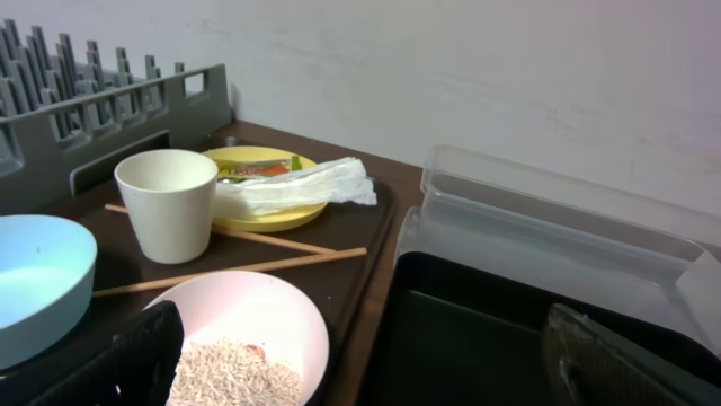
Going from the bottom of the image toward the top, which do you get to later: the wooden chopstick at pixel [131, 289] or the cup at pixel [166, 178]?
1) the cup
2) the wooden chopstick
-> 1) the cup
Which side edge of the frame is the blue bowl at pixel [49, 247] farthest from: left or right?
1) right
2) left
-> 1) right
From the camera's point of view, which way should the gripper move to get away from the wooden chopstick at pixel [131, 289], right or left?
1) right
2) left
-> 1) right
